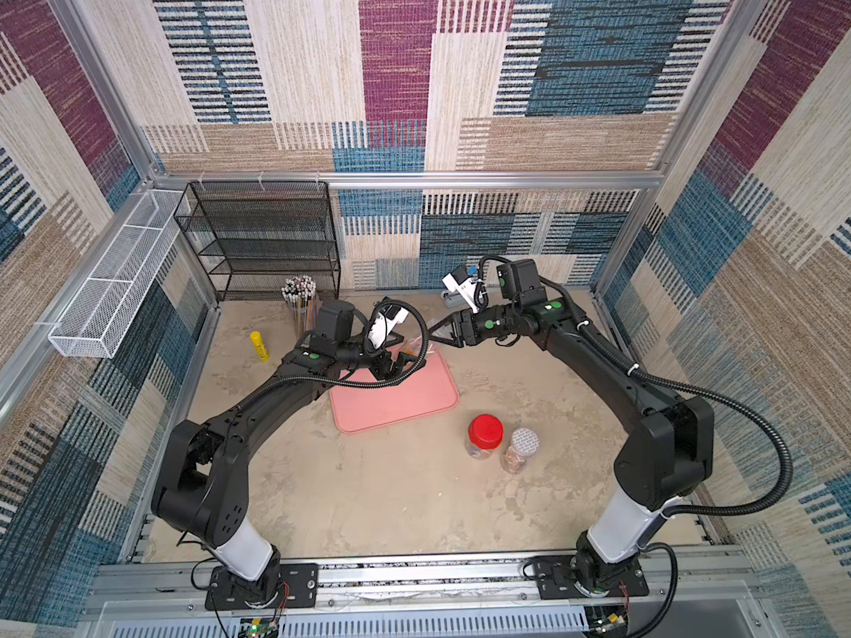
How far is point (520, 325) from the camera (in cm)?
64.8
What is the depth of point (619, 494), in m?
0.564
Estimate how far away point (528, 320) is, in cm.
62.7
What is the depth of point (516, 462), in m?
0.847
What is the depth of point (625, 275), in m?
1.147
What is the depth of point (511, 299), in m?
0.706
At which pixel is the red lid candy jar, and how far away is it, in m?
(486, 431), 0.851 m
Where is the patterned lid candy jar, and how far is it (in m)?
(525, 442), 0.805 m
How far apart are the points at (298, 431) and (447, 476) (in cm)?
35.9
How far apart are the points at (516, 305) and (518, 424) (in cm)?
37.6
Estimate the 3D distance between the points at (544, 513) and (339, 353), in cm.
54.2
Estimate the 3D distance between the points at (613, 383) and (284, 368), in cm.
46.5
